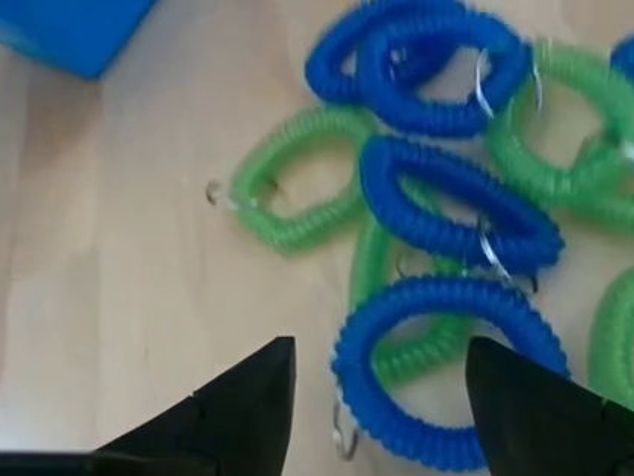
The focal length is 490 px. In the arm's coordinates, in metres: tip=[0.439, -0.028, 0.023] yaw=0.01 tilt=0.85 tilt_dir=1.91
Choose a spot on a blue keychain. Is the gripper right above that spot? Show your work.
Blue keychain: at (449, 372)
Going straight down, the gripper lands at: (409, 385)
Gap right in the image: about 0.011 m
Gap up in the image: about 0.003 m
Image right, in the arm's axes = (cos(yaw), sin(yaw)) = (cos(0.01), sin(0.01)) = (1.000, 0.010)
Image up, in the arm's axes = (-sin(yaw), cos(yaw)) = (-0.010, 1.000)
Move = gap right * image right + gap up * image up = 0.011 * (1.000, 0.010) + 0.003 * (-0.010, 1.000) = (0.011, 0.003) m
Target = tip + move = (0.439, -0.028) + (0.011, 0.003) = (0.450, -0.025) m
Length of the move = sqrt(0.011^2 + 0.003^2) = 0.011 m
Lined up (within 0.02 m)? 0.011 < 0.02, so yes
